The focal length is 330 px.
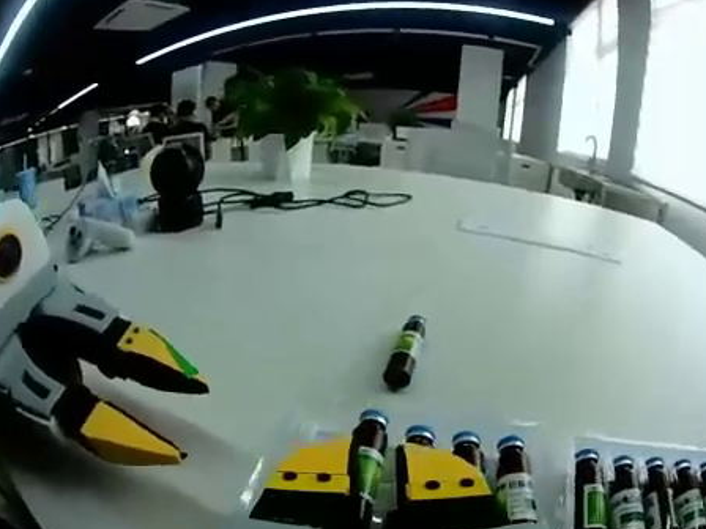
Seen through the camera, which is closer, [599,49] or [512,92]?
[599,49]

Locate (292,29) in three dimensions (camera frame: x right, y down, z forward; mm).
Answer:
(-1087, -3806, 4348)

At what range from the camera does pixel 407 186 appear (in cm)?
82.3

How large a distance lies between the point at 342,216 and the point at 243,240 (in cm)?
17.9

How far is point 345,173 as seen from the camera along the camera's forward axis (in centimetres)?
98.1

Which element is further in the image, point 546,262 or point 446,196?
point 446,196

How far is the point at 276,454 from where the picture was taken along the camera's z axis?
15.3 centimetres

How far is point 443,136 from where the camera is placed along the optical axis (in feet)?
4.692

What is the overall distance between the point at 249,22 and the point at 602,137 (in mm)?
4817

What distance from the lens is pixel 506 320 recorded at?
275mm

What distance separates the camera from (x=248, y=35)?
4.419 m

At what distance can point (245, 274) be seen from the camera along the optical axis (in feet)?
1.146

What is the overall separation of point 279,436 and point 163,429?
2.94 inches

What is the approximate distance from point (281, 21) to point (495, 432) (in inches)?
221.13

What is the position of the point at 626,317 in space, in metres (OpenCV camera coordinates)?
(0.298, 0.055, 0.272)

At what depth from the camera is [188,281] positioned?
13.07 inches

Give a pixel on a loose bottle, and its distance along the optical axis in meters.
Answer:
(405, 353), 0.209 meters

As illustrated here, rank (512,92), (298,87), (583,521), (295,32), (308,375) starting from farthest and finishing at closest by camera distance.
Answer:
(512,92) → (295,32) → (298,87) → (308,375) → (583,521)

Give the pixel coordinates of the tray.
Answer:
(284,449)
